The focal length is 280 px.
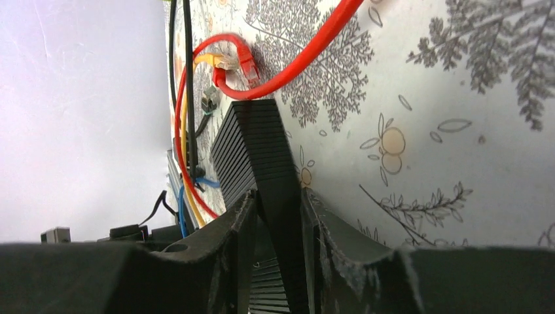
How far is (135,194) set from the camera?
2.504 feet

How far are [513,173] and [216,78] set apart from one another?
0.20m

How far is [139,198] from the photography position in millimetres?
772

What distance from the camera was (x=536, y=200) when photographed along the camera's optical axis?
6.5cm

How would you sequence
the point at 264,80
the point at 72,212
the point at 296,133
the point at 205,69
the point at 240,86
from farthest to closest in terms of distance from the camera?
1. the point at 72,212
2. the point at 205,69
3. the point at 240,86
4. the point at 264,80
5. the point at 296,133

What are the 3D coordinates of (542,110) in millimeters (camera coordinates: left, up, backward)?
(-58, 11, -62)

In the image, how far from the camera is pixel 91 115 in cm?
63.4

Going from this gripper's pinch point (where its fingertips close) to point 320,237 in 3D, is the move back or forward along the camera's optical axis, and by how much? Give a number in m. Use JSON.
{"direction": "back", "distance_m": 0.064}

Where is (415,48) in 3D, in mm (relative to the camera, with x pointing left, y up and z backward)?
(-42, 35, -88)

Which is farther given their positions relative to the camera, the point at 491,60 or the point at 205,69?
the point at 205,69

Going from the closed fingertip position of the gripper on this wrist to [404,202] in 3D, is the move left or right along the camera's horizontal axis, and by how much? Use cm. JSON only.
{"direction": "right", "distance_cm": 4.4}

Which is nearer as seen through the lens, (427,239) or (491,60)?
(491,60)

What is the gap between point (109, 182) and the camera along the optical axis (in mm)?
714

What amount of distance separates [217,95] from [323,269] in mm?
232

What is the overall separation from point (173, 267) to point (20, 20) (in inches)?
28.15

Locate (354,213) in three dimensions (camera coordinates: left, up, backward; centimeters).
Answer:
(-3.2, -2.3, -12.2)

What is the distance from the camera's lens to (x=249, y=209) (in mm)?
115

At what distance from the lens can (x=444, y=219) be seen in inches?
3.36

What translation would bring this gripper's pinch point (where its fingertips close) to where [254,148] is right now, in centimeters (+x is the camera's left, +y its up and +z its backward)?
(1.3, 2.4, -0.5)

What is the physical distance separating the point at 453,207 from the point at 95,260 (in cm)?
8.8

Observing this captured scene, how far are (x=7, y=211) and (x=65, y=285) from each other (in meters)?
0.85

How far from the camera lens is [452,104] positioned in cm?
7.9

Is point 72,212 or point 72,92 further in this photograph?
point 72,212

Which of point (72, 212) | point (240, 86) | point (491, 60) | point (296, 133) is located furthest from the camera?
point (72, 212)

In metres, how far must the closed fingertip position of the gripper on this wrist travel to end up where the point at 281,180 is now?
0.008

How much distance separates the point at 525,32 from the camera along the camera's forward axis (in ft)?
0.21
